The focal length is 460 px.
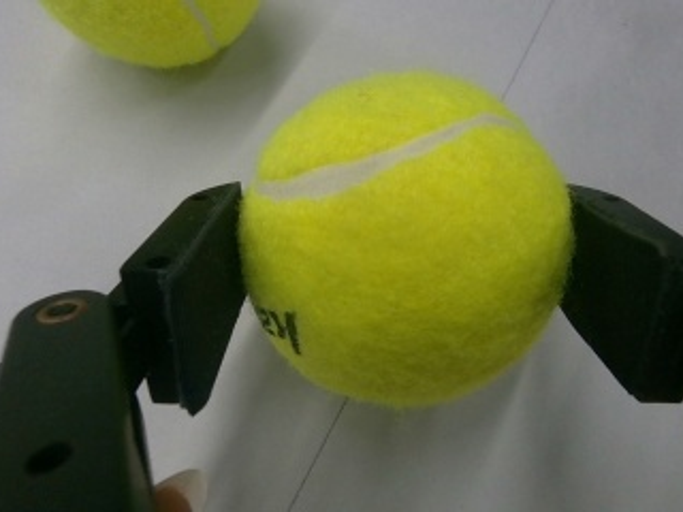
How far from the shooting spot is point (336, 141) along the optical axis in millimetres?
72

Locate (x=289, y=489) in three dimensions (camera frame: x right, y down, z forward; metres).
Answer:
(-0.012, 0.056, 0.111)

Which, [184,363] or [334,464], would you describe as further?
[334,464]

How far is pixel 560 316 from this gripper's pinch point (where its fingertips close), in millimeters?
59

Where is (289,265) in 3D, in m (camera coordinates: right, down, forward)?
(-0.008, 0.001, 0.073)

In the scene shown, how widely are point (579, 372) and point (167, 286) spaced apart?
0.352 ft

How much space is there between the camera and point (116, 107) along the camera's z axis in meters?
0.148

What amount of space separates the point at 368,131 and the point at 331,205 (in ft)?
0.043

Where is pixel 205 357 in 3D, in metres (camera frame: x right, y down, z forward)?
(-0.025, 0.019, 0.086)

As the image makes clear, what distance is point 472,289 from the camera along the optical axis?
6.7 centimetres

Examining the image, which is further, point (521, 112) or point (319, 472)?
point (521, 112)

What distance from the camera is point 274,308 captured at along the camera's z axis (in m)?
0.079

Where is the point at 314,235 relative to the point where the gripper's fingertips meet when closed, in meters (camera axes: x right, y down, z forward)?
(-0.015, 0.002, -0.037)

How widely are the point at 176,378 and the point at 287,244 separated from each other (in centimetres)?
3.0

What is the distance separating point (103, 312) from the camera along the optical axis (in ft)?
0.241

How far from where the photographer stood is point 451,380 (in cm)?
7.4

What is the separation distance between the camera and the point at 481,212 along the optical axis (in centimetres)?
6.6

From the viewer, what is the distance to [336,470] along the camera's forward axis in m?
0.112

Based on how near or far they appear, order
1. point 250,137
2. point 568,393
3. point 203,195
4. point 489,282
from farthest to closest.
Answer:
1. point 250,137
2. point 568,393
3. point 203,195
4. point 489,282

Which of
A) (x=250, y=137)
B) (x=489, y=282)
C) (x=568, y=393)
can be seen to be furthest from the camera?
(x=250, y=137)

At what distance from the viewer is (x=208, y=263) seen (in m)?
0.085

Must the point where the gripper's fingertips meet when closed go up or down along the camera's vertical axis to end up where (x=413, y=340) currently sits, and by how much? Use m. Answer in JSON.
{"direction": "down", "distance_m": 0.017}

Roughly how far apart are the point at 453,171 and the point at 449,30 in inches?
4.78

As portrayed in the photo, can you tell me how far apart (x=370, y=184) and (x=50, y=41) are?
14.6 cm

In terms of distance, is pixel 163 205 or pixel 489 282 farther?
pixel 163 205

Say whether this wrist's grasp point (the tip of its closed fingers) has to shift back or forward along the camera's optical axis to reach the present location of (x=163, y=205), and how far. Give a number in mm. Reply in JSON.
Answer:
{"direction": "forward", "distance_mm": 29}

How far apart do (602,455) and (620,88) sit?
0.122 metres
